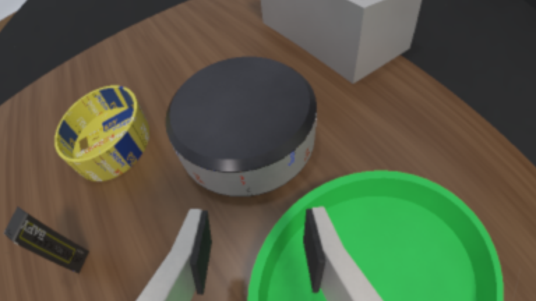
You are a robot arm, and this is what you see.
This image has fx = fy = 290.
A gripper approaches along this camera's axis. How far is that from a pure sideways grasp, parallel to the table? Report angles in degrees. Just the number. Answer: 55
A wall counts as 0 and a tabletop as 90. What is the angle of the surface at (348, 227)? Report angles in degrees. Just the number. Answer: 90
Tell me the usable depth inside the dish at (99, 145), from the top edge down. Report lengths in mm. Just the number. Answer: 21
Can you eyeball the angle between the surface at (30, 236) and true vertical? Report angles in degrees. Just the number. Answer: 0
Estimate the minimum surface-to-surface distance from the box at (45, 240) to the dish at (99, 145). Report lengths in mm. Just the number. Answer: 45
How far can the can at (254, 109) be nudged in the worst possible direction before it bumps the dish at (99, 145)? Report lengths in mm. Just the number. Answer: 25
